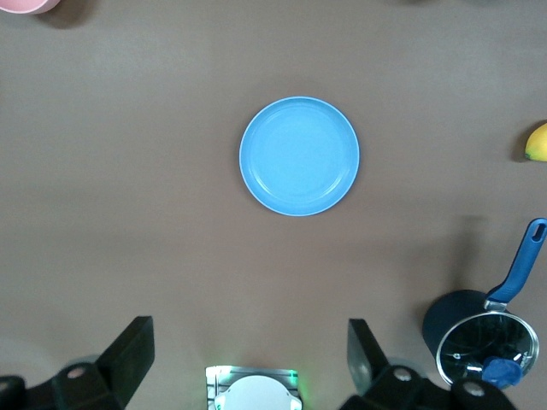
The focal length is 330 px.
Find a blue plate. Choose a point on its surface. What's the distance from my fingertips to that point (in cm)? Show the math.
Where the fingertips would meet: pixel (253, 326), depth ≈ 16.4 cm
Blue plate: pixel (299, 149), depth ≈ 55.4 cm
Ahead = object depth − fingertip depth = 55.4 − 16.4 = 39.0 cm
Right of the fingertips ≈ 5.1 cm
Down from the fingertips ≈ -15.4 cm
Distance = √(ahead² + right² + down²) = √(39.0² + 5.1² + (-15.4)²) = 42.2 cm
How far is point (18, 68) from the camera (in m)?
0.542
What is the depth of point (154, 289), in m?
0.645
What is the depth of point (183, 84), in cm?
54.0
